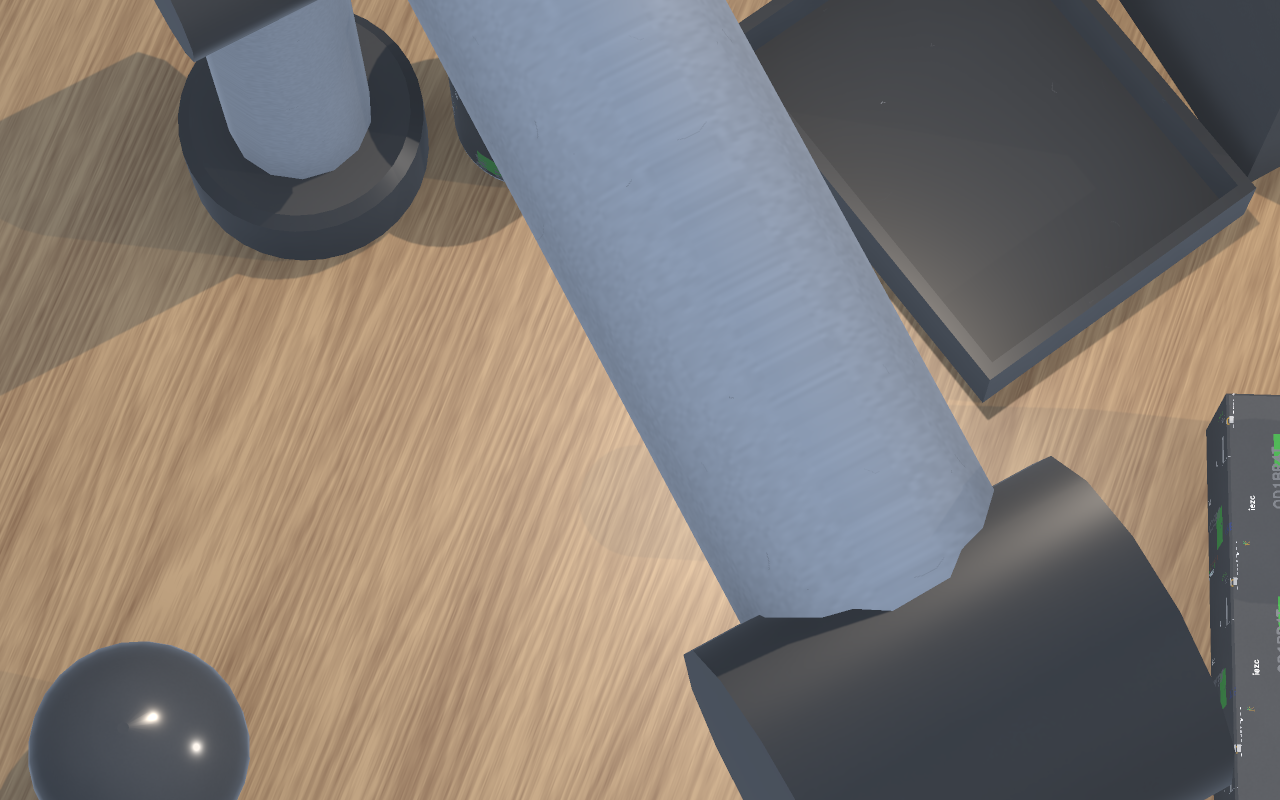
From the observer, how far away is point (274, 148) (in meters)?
1.048

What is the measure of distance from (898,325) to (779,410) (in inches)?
1.12

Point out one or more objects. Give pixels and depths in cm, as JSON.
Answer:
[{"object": "tray", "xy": [998, 162], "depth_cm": 110.6}]

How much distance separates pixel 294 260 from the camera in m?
1.099

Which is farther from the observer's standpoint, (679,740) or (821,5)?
(821,5)

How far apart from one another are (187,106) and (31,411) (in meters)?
0.111

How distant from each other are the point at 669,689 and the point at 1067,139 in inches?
8.99

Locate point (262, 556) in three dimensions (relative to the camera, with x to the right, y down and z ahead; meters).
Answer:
(-0.121, 0.050, 1.069)

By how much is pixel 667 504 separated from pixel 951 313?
11.0 cm

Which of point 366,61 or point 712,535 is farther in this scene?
point 366,61

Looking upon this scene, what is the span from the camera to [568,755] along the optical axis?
1.049 metres

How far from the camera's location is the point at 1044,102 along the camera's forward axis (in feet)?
3.650

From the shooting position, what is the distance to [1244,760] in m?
1.007

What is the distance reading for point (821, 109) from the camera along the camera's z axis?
1.112 m

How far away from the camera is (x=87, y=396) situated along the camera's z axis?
42.73 inches

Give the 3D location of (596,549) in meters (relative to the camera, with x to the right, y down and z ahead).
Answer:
(-0.014, 0.048, 1.069)

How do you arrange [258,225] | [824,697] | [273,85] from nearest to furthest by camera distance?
[824,697]
[273,85]
[258,225]

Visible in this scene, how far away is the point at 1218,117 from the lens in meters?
1.096
